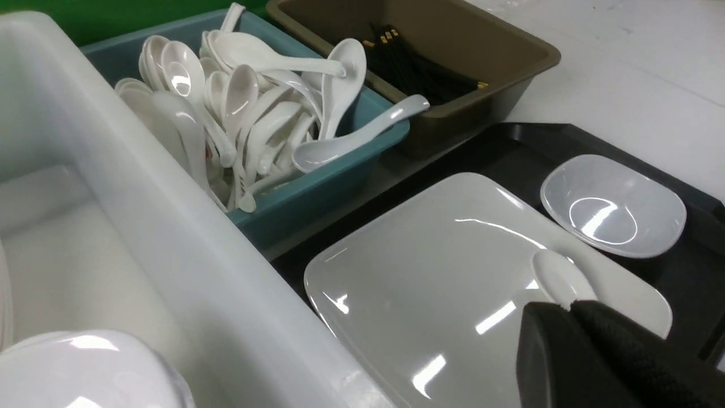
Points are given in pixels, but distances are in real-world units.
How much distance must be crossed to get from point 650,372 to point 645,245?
45.2 centimetres

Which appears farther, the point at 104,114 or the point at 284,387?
the point at 104,114

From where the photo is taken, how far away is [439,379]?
15.36 inches

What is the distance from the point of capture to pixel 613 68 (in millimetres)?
760

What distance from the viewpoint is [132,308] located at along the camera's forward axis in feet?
1.360

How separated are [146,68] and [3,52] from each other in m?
0.115

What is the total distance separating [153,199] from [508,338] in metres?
0.291

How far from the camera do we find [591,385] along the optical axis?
8.8cm

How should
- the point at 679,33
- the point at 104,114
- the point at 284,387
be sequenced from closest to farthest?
the point at 284,387
the point at 104,114
the point at 679,33

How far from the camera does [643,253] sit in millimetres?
475

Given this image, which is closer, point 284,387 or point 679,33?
point 284,387

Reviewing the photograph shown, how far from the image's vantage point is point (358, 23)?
0.718 m

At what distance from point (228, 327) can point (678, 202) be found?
439 mm

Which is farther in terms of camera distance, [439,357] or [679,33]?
[679,33]

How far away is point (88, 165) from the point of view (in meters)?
0.454

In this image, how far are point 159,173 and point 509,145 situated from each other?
42.3 cm

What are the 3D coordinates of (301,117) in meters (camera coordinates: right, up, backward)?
(-0.061, 0.089, -0.488)

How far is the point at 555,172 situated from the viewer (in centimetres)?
53.5

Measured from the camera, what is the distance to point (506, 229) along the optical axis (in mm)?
505

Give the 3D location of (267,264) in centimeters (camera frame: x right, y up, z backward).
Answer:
(-5.3, -3.0, -27.7)

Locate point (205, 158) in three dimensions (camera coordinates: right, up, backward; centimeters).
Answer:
(-13.6, 4.4, -44.0)

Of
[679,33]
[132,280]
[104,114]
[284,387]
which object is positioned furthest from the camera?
[679,33]

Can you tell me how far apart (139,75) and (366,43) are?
1.007 feet
